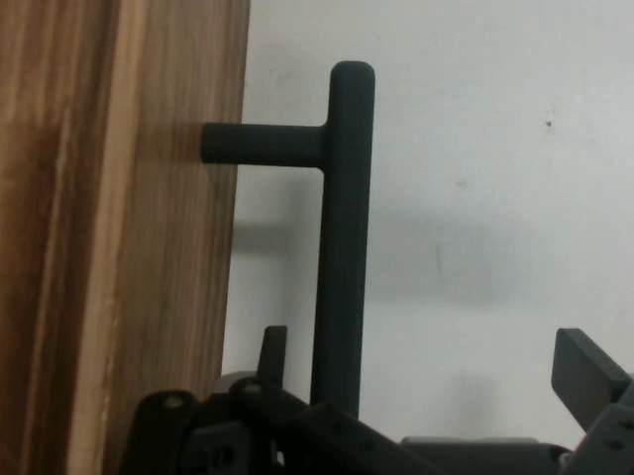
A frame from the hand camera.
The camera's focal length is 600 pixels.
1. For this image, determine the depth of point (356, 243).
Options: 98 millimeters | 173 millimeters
173 millimeters
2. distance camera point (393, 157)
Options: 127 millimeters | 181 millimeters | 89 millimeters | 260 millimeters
260 millimeters
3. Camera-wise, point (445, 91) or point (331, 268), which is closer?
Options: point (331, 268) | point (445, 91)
point (331, 268)
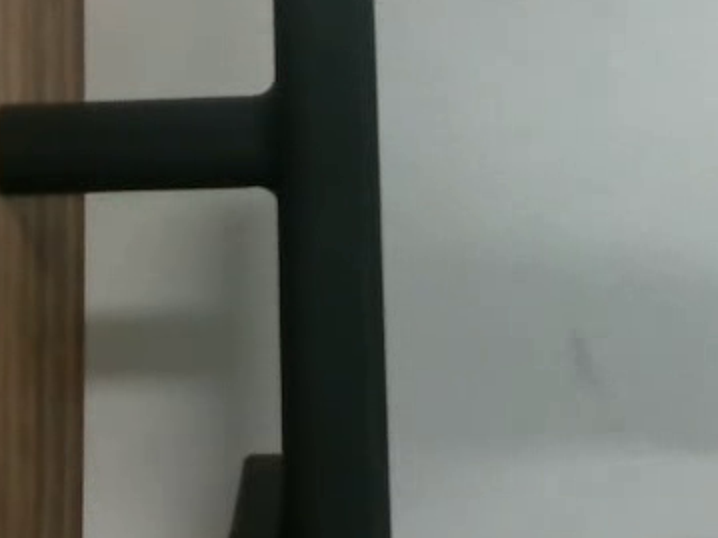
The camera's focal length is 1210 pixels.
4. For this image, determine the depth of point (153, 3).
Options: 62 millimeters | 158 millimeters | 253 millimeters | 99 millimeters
253 millimeters
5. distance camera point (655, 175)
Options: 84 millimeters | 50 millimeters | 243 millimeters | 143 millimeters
243 millimeters
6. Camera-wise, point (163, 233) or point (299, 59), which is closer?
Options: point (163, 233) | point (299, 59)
point (299, 59)
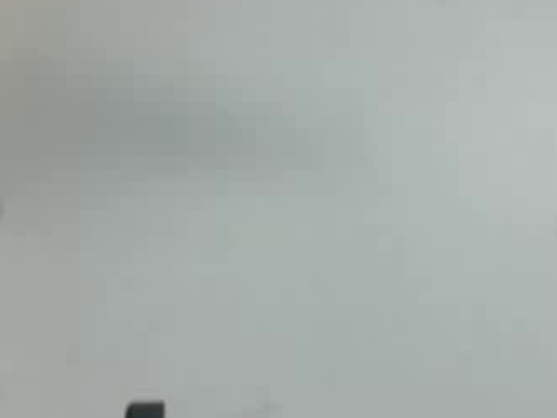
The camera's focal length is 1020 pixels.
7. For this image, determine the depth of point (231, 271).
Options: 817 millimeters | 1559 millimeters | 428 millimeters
428 millimeters
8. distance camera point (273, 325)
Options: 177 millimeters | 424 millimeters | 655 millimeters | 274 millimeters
424 millimeters
